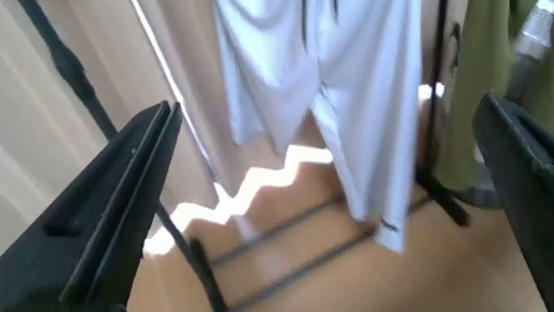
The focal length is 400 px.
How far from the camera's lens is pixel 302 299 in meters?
1.131

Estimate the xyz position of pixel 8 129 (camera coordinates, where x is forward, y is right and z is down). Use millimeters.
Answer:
(916, -599, -61)

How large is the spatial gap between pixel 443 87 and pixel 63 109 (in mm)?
924

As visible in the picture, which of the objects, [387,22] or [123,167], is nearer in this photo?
[123,167]

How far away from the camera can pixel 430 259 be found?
1139 millimetres

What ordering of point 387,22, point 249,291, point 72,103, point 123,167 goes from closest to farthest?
point 123,167
point 387,22
point 72,103
point 249,291

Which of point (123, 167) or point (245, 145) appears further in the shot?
point (245, 145)

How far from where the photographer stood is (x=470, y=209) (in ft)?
3.976

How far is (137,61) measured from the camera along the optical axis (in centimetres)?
93.6

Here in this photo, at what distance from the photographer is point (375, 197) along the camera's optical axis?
932 mm

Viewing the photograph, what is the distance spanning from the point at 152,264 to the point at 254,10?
0.915 metres

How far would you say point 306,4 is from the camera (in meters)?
0.647

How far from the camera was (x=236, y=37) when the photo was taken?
78.2 centimetres

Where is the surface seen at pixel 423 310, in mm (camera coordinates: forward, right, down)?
(1058, 379, 399)

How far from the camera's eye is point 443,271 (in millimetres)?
1110

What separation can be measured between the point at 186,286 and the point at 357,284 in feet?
1.678

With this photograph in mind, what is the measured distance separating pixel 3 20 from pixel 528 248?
2.972 feet

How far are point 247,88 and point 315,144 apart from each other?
46.6cm

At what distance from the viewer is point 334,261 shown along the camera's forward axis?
1.184 meters

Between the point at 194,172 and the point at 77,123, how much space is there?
1.233 ft

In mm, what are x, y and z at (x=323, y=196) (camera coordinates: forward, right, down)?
(1346, 150, 131)

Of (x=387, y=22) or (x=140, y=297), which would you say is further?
(x=140, y=297)

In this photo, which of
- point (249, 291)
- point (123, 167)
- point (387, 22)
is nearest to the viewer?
point (123, 167)
